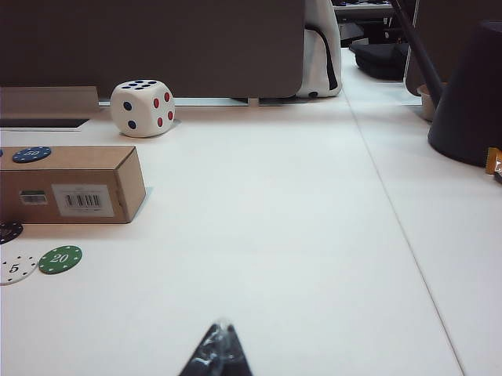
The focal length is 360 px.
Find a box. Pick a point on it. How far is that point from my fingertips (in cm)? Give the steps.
Where the fingertips would meet: pixel (222, 325), depth ≈ 9.6 cm
Box: pixel (81, 184), depth ≈ 37.5 cm
Ahead = object depth - fingertip depth = 37.5 - 9.6 = 27.9 cm
Right of the fingertips ≈ -17.4 cm
Down from the fingertips ≈ -4.0 cm
Distance = √(ahead² + right² + down²) = √(27.9² + (-17.4)² + (-4.0)²) = 33.1 cm
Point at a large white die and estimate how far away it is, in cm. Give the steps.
Pixel: (142, 103)
Edges: (110, 108), (174, 108)
Span in pixels = 174 - 110 = 64 px
Physical span ≈ 10.6 cm
Depth = focal length × physical span / span in pixels = 360 × 10.6 / 64 = 59.6 cm
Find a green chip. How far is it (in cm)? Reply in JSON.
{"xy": [61, 258], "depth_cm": 34.7}
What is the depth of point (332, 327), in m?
0.27
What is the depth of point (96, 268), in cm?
33.5
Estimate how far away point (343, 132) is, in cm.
61.5
